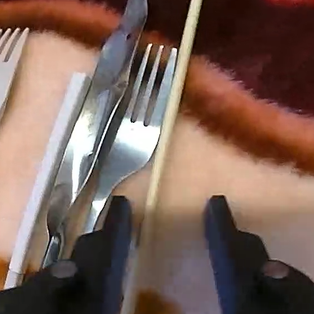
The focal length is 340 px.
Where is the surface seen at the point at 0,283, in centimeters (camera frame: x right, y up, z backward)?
(-6.8, -5.7, -13.2)

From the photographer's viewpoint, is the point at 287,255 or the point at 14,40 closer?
the point at 287,255

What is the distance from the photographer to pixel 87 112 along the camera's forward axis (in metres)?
0.139

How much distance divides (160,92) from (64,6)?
0.233 feet

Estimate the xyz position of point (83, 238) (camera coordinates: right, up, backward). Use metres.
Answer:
(-0.022, -0.025, -0.100)

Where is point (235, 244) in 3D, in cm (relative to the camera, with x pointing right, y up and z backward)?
(2.3, -2.6, -9.5)

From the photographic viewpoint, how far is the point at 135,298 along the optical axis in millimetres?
125

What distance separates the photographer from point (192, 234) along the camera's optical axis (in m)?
0.128

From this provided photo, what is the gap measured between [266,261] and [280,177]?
4.8 cm

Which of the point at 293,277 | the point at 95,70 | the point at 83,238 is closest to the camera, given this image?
the point at 293,277

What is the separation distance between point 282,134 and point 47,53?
0.365 feet

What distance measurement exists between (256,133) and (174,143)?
0.108 feet

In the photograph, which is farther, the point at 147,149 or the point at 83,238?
the point at 147,149

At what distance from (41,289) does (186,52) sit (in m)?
0.105

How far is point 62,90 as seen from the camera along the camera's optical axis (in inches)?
5.72

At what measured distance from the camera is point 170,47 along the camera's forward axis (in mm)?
142

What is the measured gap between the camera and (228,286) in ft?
0.273

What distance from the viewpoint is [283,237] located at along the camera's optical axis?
0.123 m

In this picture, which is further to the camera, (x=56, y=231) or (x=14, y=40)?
(x=14, y=40)

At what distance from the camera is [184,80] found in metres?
0.137

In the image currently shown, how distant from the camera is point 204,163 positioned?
0.434 ft

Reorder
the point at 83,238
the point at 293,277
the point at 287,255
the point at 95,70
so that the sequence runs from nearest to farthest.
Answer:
the point at 293,277, the point at 83,238, the point at 287,255, the point at 95,70
